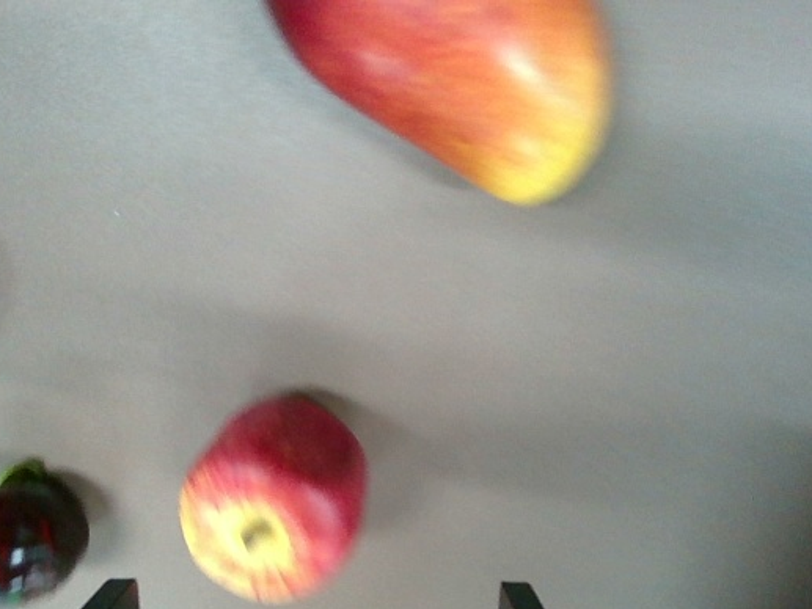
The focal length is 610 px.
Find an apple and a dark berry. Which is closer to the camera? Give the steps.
Apple: at (274, 496), depth ≈ 20.8 cm
Dark berry: at (14, 539), depth ≈ 26.7 cm
Comparison: 20.8 < 26.7
Answer: apple
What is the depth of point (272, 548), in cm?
21.5
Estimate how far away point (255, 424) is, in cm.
22.4
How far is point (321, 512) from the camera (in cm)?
21.0
